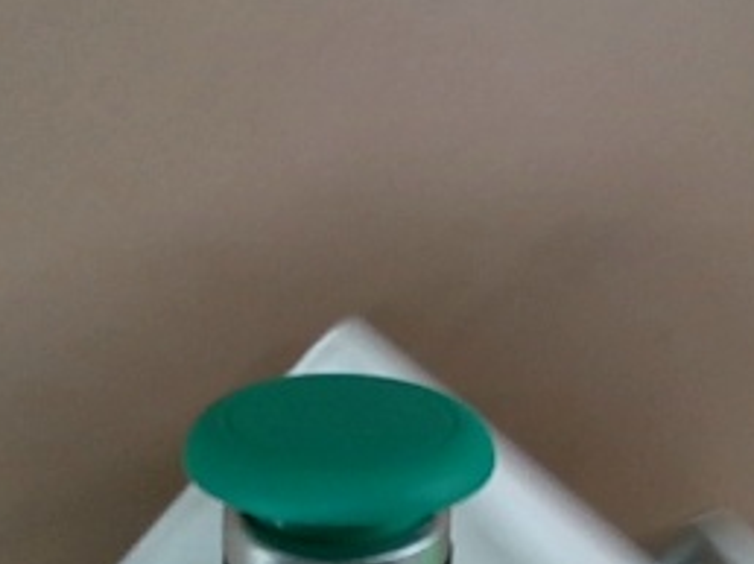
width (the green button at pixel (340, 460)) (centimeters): 4.0
